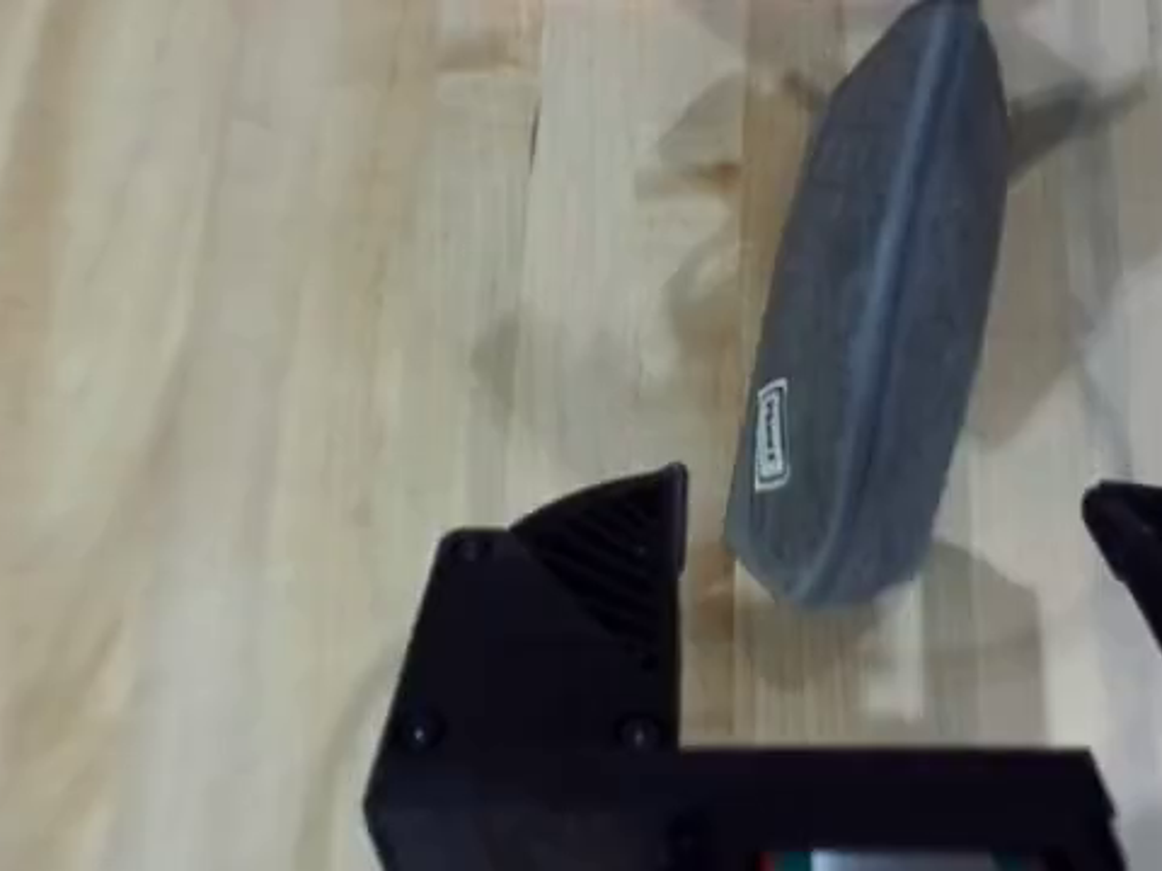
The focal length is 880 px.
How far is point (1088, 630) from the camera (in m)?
0.336
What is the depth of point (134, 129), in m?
0.386
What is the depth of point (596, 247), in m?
0.372
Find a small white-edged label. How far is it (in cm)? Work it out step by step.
Location: (775, 395)
Edge pixels: (771, 383), (771, 489)
Apparent span = 489 − 383 = 106 px
Real span ≈ 3.2 cm
Distance from the camera = focal length × real span ÷ apparent span = 880 × 3.2 ÷ 106 = 26.6 cm
